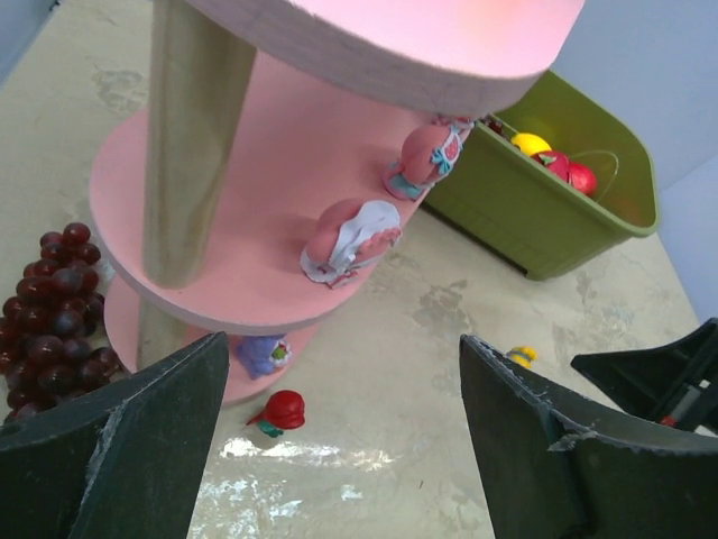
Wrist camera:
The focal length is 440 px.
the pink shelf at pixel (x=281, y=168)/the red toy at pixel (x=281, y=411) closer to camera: the pink shelf
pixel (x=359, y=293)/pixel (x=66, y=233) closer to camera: pixel (x=66, y=233)
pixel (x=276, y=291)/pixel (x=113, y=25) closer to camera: pixel (x=276, y=291)
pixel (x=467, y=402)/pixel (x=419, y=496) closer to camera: pixel (x=467, y=402)
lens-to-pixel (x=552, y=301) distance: 657 mm
